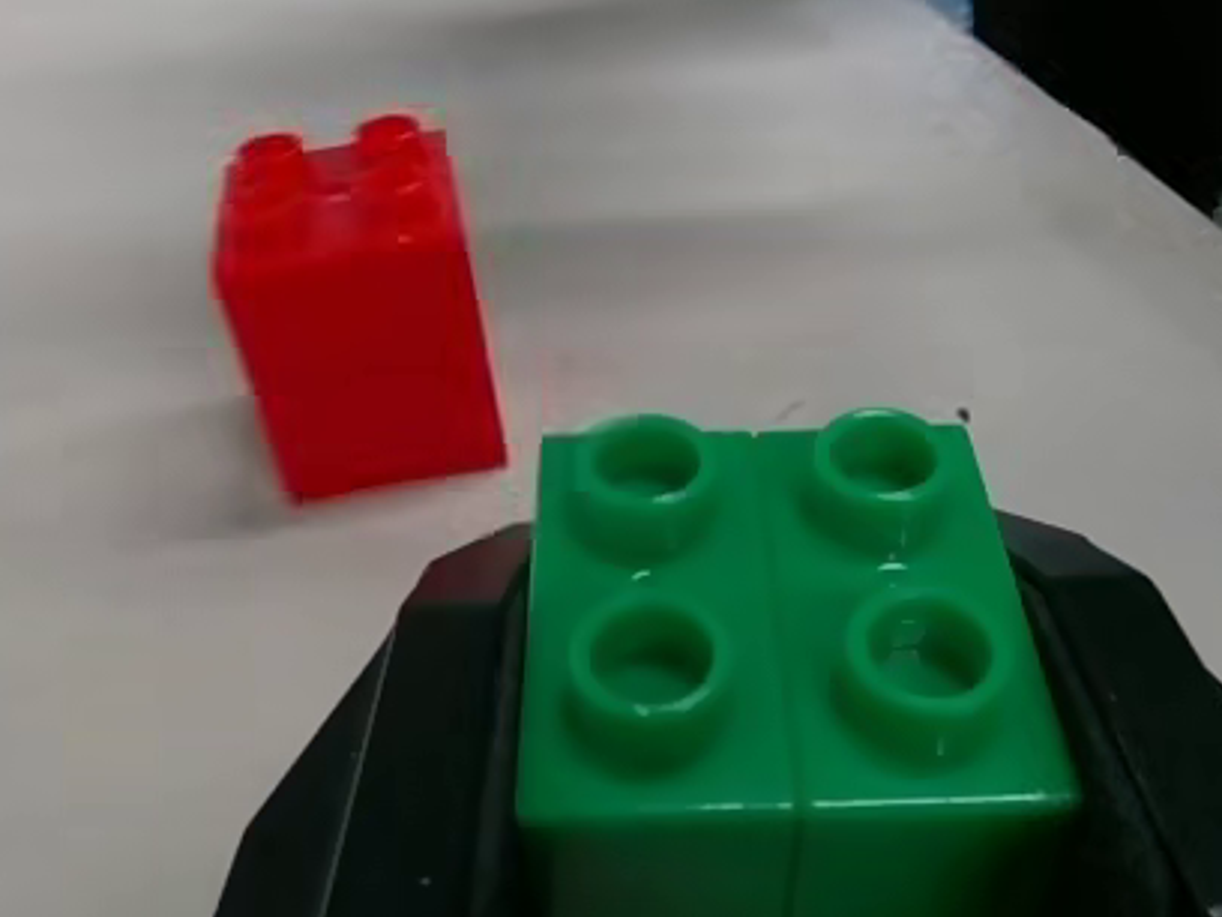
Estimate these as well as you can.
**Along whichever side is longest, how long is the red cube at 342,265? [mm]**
~44mm

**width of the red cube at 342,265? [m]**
~0.029m

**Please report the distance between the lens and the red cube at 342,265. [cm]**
~14.0cm

